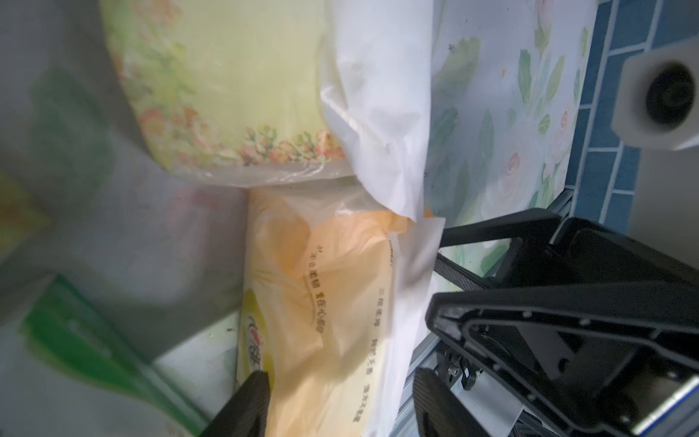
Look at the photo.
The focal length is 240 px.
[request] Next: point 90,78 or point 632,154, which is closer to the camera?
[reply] From the camera's viewpoint, the closer of point 90,78 and point 632,154 is point 90,78.
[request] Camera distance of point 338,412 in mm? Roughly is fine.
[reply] From where the picture was taken, point 338,412 is about 100 mm away.
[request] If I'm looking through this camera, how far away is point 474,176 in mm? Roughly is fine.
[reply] The range from the camera to point 474,176 is 225 mm.
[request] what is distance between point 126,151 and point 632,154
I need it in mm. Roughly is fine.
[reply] The segment joining point 126,151 and point 632,154 has a length of 602 mm.
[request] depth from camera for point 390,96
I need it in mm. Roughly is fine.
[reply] From the lens, point 390,96 is about 71 mm away.
